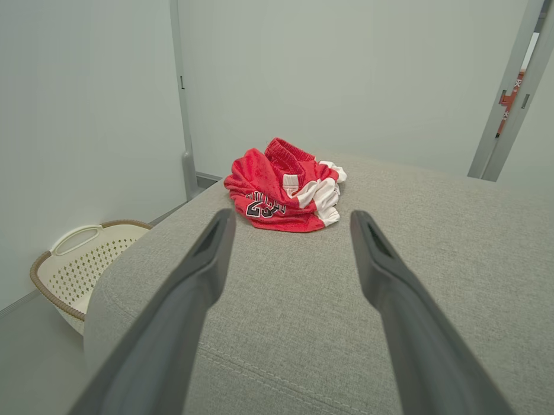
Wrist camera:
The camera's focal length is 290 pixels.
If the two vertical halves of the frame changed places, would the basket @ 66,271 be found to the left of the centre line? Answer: no
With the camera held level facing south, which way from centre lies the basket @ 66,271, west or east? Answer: east
